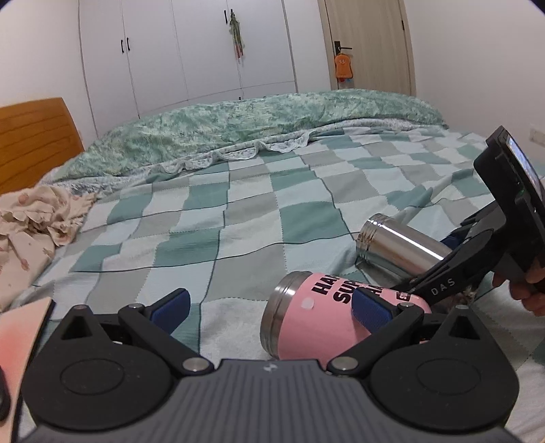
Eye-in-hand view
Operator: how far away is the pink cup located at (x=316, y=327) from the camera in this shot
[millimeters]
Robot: Approx. 154 mm.
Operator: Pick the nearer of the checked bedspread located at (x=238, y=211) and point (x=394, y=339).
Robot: Point (x=394, y=339).
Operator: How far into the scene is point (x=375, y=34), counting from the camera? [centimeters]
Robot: Approx. 163.8 cm.
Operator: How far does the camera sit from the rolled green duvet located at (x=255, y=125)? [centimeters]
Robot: Approx. 86.3 cm.
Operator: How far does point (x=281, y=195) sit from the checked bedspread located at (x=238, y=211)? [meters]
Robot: Approx. 0.091 m.
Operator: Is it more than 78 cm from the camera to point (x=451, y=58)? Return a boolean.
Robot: True
